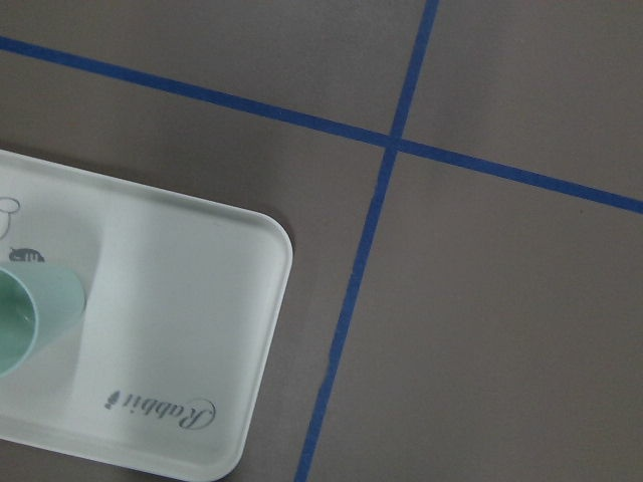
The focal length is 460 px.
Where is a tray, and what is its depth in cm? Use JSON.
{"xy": [148, 389], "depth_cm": 37.5}
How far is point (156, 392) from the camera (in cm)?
37.5
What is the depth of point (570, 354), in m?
0.388
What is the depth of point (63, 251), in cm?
36.5
